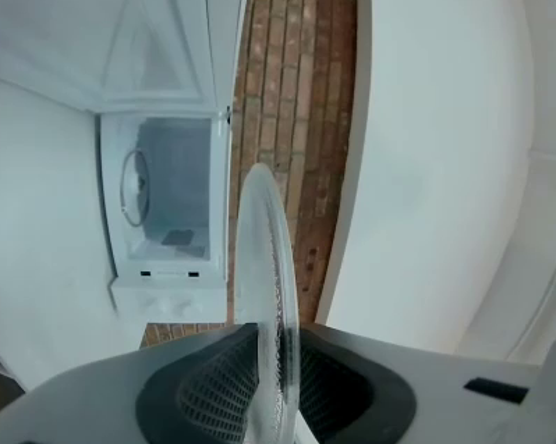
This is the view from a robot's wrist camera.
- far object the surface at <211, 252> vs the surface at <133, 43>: the surface at <211, 252>
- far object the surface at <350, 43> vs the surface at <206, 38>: the surface at <350, 43>
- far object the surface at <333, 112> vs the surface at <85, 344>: the surface at <333, 112>
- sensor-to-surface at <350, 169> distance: 0.690 m
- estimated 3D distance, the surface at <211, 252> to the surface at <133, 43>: 0.360 m
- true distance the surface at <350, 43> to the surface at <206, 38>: 0.785 m
